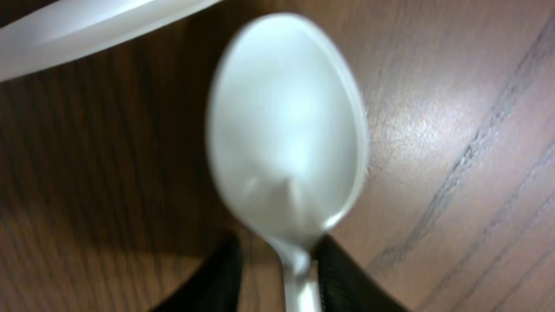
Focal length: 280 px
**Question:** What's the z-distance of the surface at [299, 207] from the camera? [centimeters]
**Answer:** I'd estimate 8 cm.

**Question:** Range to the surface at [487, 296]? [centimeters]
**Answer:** About 11 cm.

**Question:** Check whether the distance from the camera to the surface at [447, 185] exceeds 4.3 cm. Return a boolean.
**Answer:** True

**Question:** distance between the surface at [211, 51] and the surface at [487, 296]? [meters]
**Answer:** I'd say 0.14 m.

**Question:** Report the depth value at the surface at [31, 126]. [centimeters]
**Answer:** That's 7 cm.

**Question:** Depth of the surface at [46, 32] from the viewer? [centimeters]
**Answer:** Depth: 6 cm.

